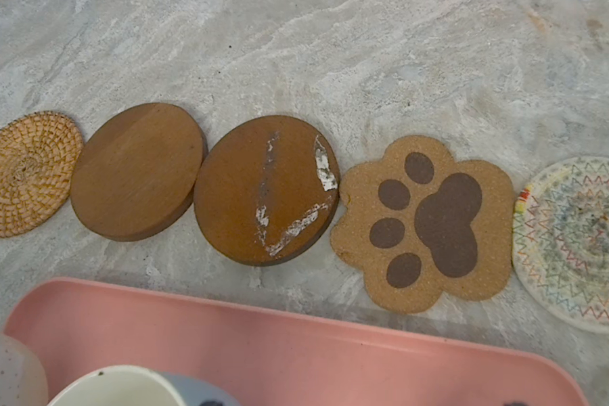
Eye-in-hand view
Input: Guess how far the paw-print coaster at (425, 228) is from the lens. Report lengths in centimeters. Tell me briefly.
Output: 31.5 cm or so.
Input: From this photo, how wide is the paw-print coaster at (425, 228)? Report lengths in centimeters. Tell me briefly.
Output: Maybe 11.8 cm.
